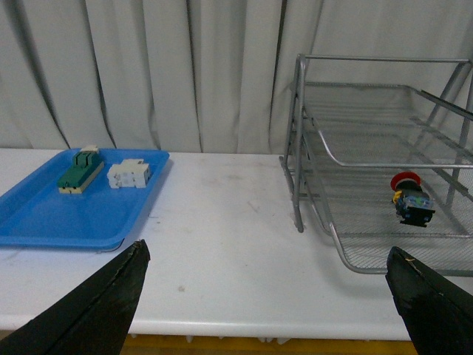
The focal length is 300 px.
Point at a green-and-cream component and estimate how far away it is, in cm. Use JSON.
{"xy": [80, 172], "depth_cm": 60.5}
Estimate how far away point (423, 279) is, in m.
0.081
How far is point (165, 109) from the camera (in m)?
0.676
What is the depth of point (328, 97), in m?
0.650
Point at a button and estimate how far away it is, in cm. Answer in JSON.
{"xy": [412, 198], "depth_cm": 36.7}
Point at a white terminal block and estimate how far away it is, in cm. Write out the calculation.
Location: (129, 174)
Edge pixels: (108, 173), (150, 173)
Span in pixels = 150 - 108 = 42 px
Real span ≈ 8.3 cm
Depth = focal length × real span / span in pixels = 300 × 8.3 / 42 = 59.3 cm
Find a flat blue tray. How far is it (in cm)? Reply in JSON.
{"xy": [44, 222], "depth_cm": 51.0}
